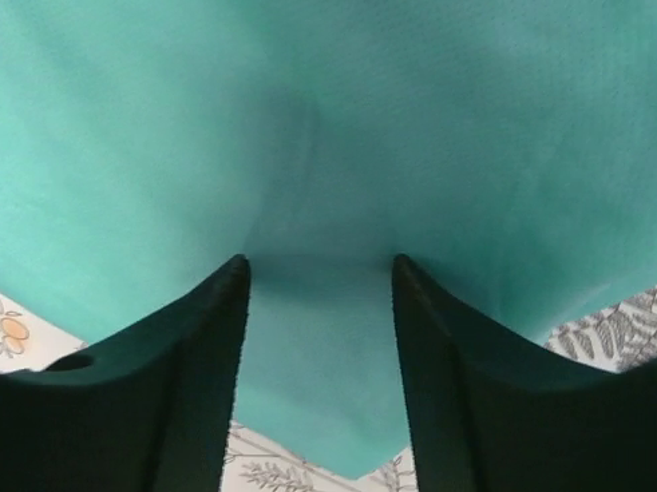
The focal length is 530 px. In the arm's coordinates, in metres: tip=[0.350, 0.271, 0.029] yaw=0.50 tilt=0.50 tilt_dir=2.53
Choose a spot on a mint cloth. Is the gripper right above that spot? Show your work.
Mint cloth: pixel (316, 72)
Spot straight below the gripper: (319, 266)
Error right in the image: about 0.001 m
Error up in the image: about 0.055 m
Image right, in the arm's axes = (cos(yaw), sin(yaw)) = (cos(0.50), sin(0.50)) = (0.878, 0.479)
Image up, in the arm's axes = (-sin(yaw), cos(yaw)) = (-0.479, 0.878)
Move = error right * image right + error up * image up = 0.001 * (0.878, 0.479) + 0.055 * (-0.479, 0.878) = (-0.025, 0.049) m
Goal = tip + move = (0.350, 0.271) + (-0.025, 0.049) = (0.325, 0.320) m
Distance to move = sqrt((-0.025)^2 + 0.049^2) = 0.055 m
Lined up (within 0.02 m)? 0.055 >= 0.02, so no
